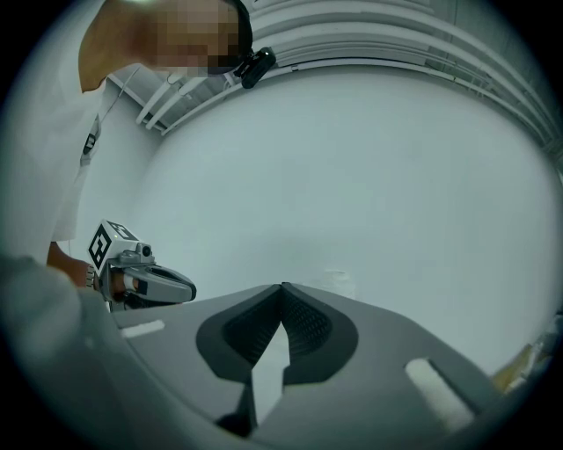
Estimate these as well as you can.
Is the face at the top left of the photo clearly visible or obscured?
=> Obscured by pixelation
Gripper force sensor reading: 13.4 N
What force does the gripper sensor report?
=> 13.4 N
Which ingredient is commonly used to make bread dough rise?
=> Yeast
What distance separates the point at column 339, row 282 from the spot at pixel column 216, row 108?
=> Approximately 167.0 centimetres.
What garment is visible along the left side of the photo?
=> A white shirt
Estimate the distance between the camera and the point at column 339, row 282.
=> About 32.2 centimetres.
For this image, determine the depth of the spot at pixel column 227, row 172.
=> Depth: 59.9 centimetres.
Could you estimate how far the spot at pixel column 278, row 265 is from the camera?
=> About 39.0 centimetres from the camera.
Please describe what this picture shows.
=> A wide-angle view over a gripper with dark jaws shows a person in a white shirt at the left, beside a grey device bearing a black-and-white marker, with a pale wall and overhead pipes behind.
